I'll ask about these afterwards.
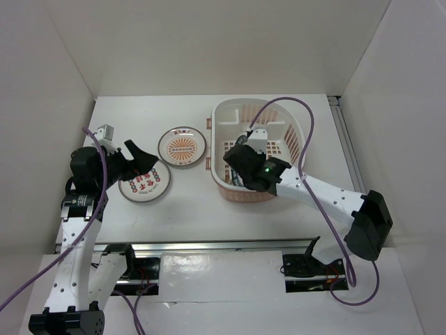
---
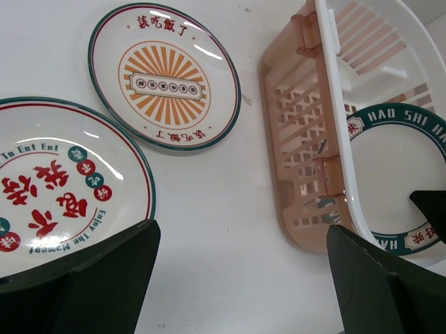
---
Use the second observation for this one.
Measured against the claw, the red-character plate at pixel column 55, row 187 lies left.
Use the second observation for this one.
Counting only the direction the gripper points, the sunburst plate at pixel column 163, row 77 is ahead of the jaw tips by 11.5 inches.
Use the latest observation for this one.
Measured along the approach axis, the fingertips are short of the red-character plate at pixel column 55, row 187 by 4.8 inches.
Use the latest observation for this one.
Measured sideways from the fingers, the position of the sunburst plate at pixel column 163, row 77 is 4.5 inches left.
